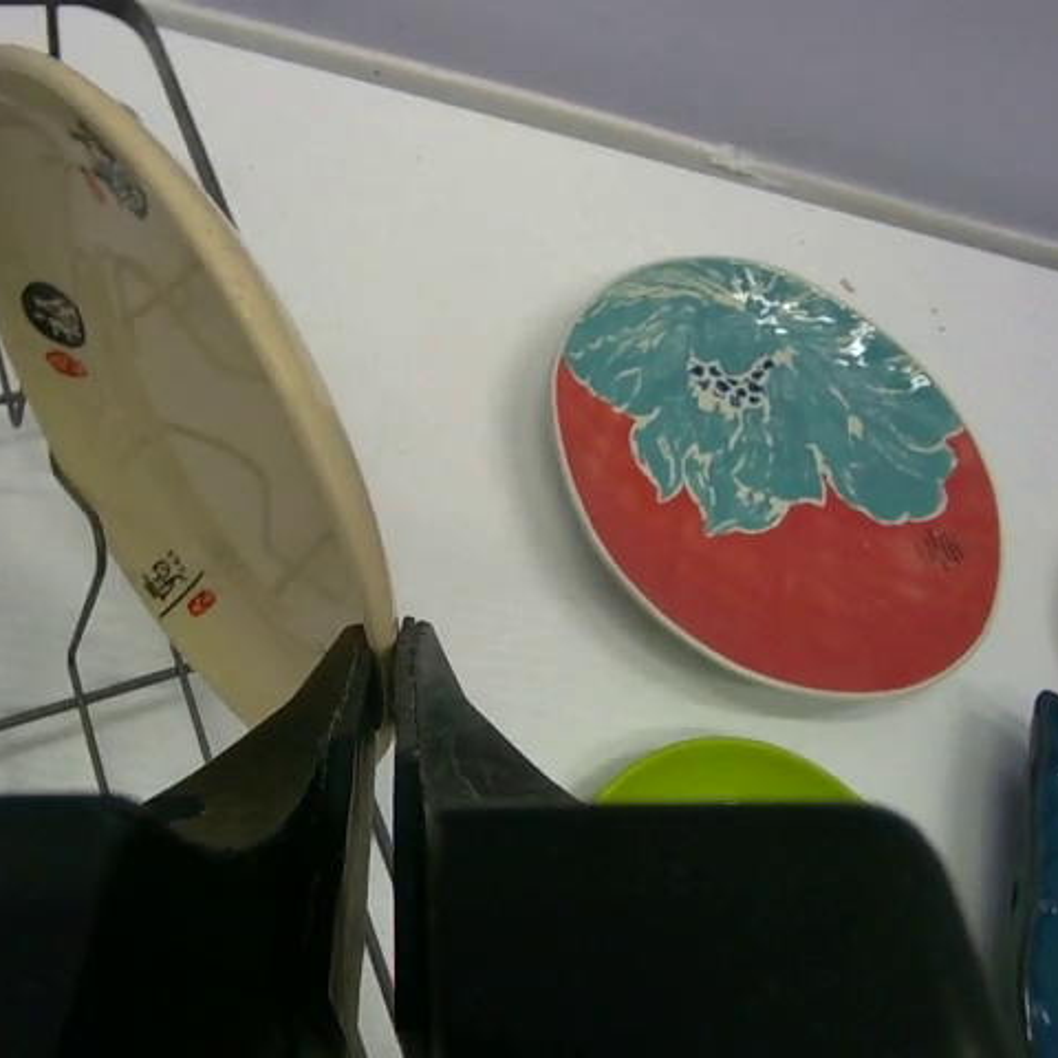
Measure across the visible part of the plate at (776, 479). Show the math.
True size ~ 20.8 cm
Edges: (596, 299), (959, 662)
Apparent size = sqrt((959 - 596)**2 + (662 - 299)**2) = 513 px
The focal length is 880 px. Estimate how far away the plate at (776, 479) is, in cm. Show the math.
Distance = focal length * true size / apparent size = 880 * 20.8 / 513 = 35.7 cm
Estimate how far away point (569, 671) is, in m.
0.325
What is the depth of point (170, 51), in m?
0.415
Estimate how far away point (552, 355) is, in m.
0.392
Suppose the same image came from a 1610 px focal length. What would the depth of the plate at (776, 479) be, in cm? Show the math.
Distance = focal length * true size / apparent size = 1610 * 20.8 / 513 = 65.3 cm
